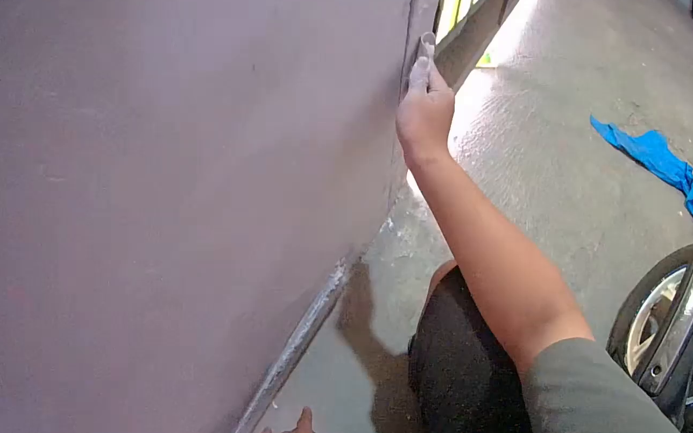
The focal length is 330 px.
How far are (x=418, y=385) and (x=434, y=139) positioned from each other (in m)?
0.324

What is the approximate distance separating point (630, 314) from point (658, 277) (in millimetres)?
133

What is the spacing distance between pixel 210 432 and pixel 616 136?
1.448 metres

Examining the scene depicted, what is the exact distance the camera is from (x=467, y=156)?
889 mm

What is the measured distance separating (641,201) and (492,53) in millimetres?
744

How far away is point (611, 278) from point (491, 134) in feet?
1.861

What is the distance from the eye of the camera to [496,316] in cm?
29.6

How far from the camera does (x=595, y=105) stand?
92.7 centimetres

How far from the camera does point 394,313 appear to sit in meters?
0.748

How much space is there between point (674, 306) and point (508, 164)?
600mm

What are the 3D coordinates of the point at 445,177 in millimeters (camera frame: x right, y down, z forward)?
(101, -41, 332)

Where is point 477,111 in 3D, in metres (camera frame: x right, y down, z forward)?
(0.398, -0.333, 0.940)

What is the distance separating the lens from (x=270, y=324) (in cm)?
55.1

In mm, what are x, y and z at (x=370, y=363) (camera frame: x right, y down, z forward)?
(46, 335, 704)

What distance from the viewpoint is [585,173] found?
83.4 cm

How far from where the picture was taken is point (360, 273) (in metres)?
0.805

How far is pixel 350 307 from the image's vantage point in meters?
0.767

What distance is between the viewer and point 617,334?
0.624 meters
